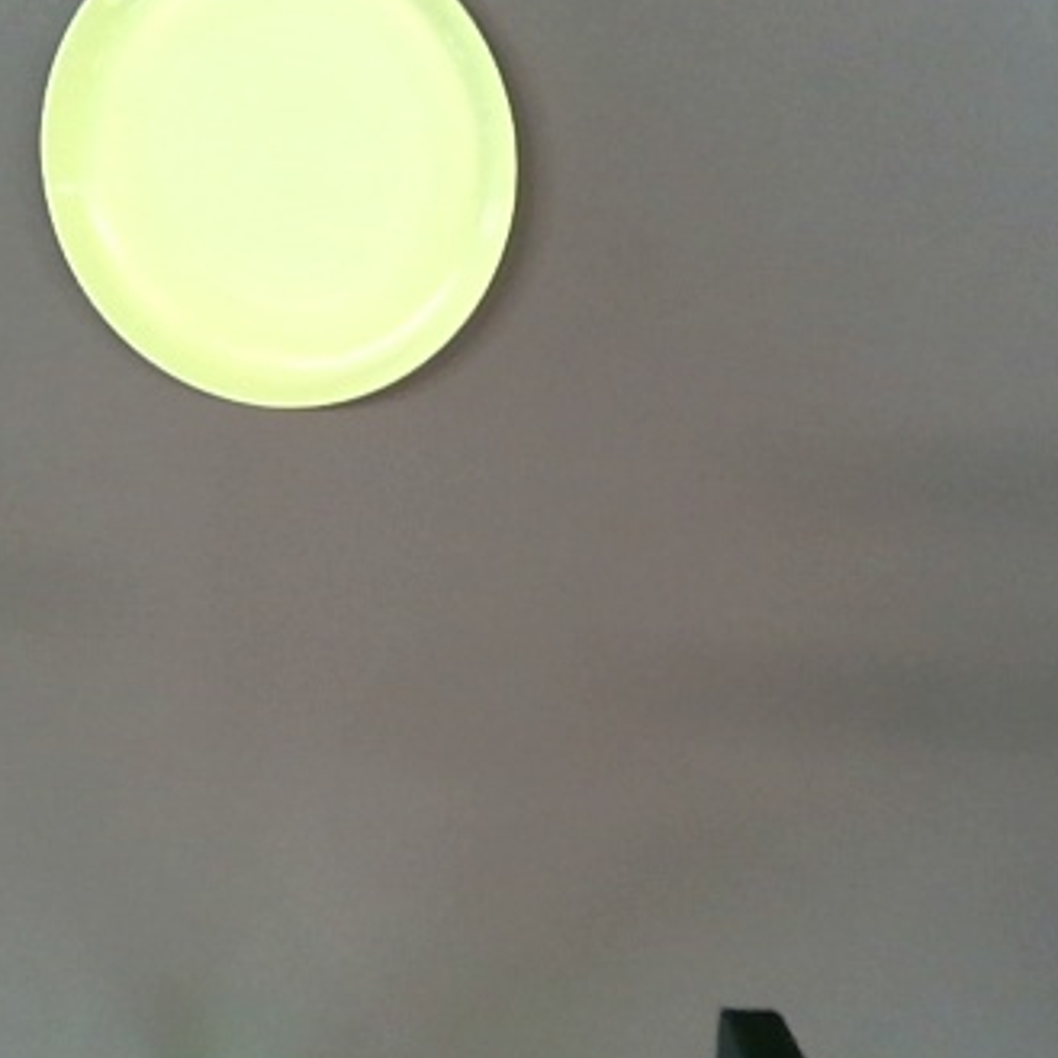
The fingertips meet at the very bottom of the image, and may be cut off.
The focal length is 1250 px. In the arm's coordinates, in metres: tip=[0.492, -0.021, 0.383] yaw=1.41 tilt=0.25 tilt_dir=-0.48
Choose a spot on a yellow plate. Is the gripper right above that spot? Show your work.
Yellow plate: at (278, 139)
Spot straight below the gripper: (482, 412)
Offset right in the image ≈ -0.080 m
Offset up in the image ≈ 0.110 m
Image right, in the arm's axes = (cos(yaw), sin(yaw)) = (cos(1.41), sin(1.41)) = (0.160, 0.987)
Image up, in the arm's axes = (-sin(yaw), cos(yaw)) = (-0.987, 0.160)
Move = offset right × image right + offset up × image up = -0.080 × (0.160, 0.987) + 0.110 × (-0.987, 0.160) = (-0.121, -0.061) m
Target = tip + move = (0.492, -0.021) + (-0.121, -0.061) = (0.371, -0.082) m
Length of the move = √((-0.121)² + (-0.061)²) = 0.136 m
Lined up (within 0.02 m)? 0.136 ≥ 0.02, so no
